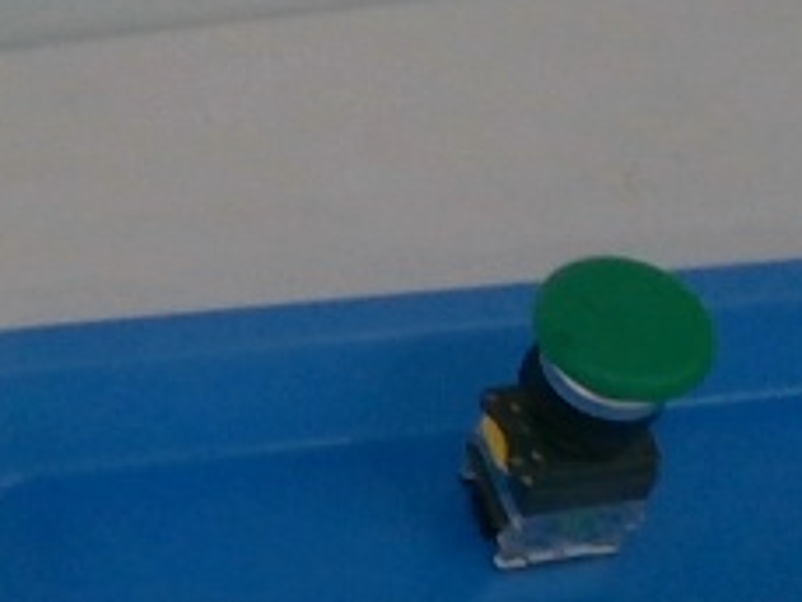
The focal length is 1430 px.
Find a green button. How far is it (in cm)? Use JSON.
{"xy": [628, 327], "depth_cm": 29.2}
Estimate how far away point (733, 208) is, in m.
0.436
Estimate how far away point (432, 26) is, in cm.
48.8
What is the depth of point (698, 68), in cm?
48.4
